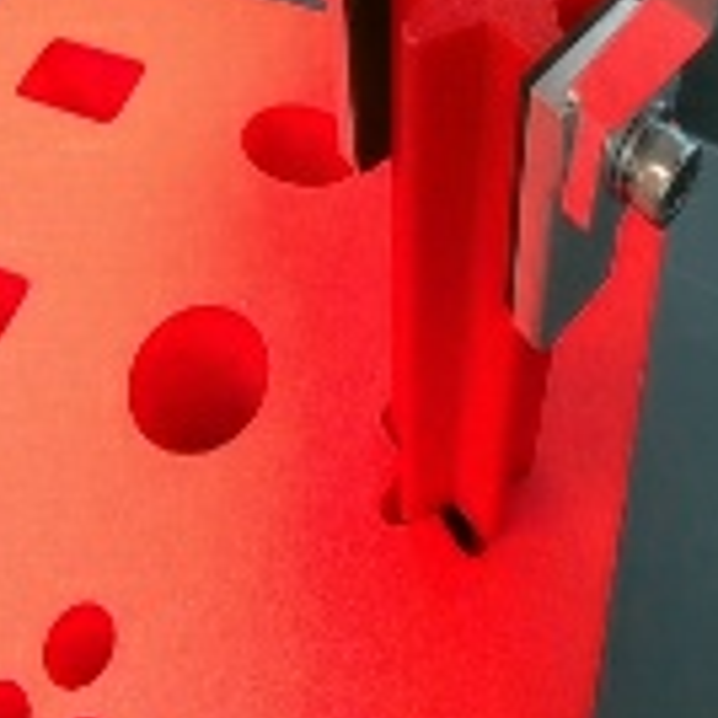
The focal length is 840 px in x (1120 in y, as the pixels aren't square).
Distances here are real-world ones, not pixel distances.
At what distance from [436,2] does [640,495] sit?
16.4 cm

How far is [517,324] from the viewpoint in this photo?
0.138 m

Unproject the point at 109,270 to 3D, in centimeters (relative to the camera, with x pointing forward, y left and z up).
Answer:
(23.5, 6.8, 1.8)

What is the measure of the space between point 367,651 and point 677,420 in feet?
0.443

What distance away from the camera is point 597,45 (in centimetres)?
11.1

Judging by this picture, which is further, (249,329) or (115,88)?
(115,88)

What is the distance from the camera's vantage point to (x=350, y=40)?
0.457ft

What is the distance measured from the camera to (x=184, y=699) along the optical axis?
179 mm

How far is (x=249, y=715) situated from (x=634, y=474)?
13.8 centimetres

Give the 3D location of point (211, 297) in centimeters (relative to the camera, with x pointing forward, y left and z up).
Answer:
(22.9, 3.9, 1.2)

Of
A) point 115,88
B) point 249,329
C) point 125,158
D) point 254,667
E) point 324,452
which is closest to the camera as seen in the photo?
point 254,667

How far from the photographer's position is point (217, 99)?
0.875ft

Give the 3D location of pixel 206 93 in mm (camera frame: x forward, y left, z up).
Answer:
(267, 47, 63)

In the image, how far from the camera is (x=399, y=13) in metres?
0.137

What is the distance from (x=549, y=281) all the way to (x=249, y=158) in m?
0.155

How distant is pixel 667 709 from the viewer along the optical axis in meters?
0.222

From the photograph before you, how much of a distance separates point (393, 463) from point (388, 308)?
3.7cm

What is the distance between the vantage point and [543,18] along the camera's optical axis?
0.122 m

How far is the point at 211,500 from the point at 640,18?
0.132 m

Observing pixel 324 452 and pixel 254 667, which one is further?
pixel 324 452

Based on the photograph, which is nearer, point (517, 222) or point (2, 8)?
point (517, 222)

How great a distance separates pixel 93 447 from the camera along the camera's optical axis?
209 millimetres

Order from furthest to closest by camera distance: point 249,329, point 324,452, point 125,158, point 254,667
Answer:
point 125,158 > point 249,329 > point 324,452 > point 254,667
